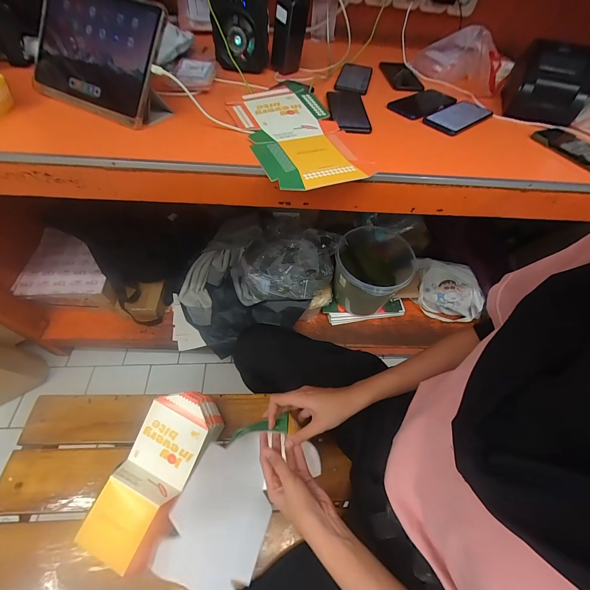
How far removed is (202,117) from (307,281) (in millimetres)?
514

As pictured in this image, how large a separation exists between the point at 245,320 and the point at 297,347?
1.489 feet

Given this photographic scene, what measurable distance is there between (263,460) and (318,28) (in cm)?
106.1

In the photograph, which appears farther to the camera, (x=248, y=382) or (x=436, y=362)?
(x=248, y=382)

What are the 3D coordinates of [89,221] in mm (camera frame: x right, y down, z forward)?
(-630, -224, 846)

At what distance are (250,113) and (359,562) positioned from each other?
2.256ft

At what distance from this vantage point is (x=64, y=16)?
48.6cm

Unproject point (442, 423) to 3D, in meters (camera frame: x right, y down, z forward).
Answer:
(0.118, 0.103, 0.221)

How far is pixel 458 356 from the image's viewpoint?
384 mm

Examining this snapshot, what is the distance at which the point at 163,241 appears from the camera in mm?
955

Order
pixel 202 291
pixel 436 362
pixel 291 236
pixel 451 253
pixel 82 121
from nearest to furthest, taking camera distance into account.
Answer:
pixel 436 362 < pixel 82 121 < pixel 291 236 < pixel 202 291 < pixel 451 253

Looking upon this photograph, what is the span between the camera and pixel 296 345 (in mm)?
598

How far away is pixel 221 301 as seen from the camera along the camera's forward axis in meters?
1.004

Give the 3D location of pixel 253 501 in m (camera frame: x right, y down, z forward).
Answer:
(-0.068, 0.339, 0.453)

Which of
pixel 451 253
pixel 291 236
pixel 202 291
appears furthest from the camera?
pixel 451 253

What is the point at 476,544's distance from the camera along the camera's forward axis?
177 millimetres

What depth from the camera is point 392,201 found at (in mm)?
469

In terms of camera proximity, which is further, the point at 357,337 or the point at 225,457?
the point at 357,337

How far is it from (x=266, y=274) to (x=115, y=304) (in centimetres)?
51.5

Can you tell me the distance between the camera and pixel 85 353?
104.8 cm

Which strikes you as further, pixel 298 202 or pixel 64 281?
pixel 64 281

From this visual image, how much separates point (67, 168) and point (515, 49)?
126.9 cm

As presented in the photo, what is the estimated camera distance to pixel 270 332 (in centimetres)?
63.9
